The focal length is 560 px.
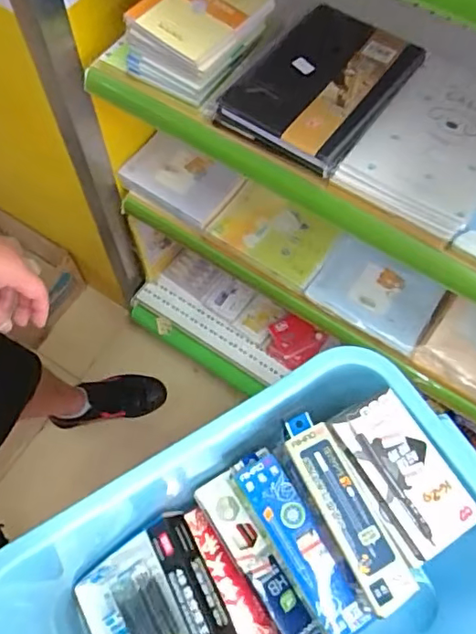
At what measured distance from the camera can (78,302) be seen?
135.8 cm

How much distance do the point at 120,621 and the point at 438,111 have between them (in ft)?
2.294

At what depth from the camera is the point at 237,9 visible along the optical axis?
23.90 inches

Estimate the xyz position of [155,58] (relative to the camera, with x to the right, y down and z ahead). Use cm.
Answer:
(-9.3, -29.3, 61.7)

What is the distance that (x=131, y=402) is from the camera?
4.049 feet

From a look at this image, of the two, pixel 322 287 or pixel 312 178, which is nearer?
pixel 312 178

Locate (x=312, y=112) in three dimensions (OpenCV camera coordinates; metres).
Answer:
(0.079, -0.217, 0.582)

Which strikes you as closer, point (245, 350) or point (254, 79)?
point (254, 79)

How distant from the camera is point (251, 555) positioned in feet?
2.075

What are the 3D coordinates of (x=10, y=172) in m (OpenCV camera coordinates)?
(-0.456, -0.291, 1.102)

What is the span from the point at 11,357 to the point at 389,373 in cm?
59.6

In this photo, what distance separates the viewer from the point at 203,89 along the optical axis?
0.624m

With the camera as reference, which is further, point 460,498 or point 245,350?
point 245,350

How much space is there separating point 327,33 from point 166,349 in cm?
86.3

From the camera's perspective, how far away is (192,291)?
1217 millimetres

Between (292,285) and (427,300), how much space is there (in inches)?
7.93

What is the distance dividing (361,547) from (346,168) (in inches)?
14.54

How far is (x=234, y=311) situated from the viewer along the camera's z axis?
1.192 m

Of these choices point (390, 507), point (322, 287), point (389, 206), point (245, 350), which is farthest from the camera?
point (245, 350)

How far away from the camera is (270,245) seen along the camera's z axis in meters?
0.879

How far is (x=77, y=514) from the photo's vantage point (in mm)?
519

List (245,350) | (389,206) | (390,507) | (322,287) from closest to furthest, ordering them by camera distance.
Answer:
(390,507), (389,206), (322,287), (245,350)

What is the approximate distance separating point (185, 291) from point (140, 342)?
0.210 meters
